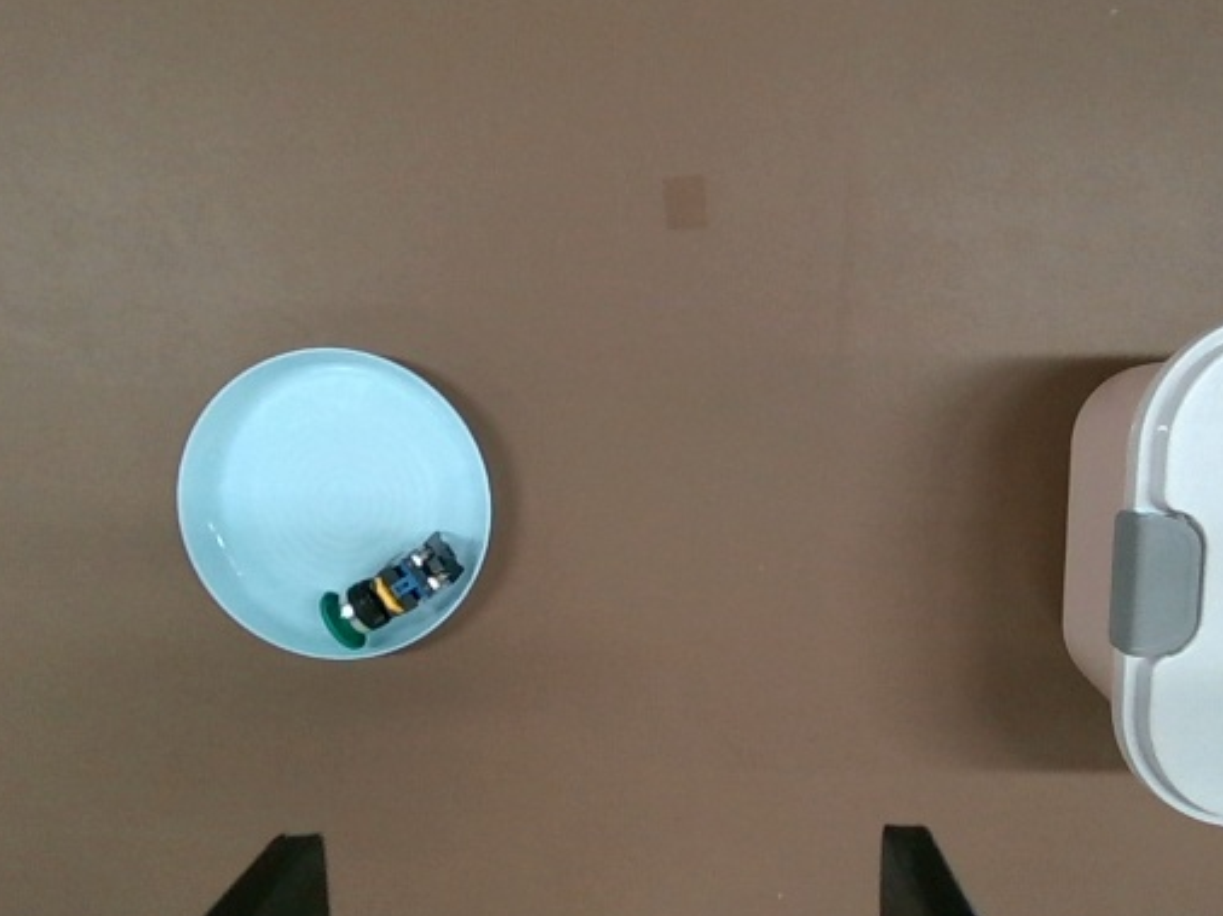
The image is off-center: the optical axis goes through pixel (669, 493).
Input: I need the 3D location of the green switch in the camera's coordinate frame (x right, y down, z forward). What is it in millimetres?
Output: [-161, 60, 535]
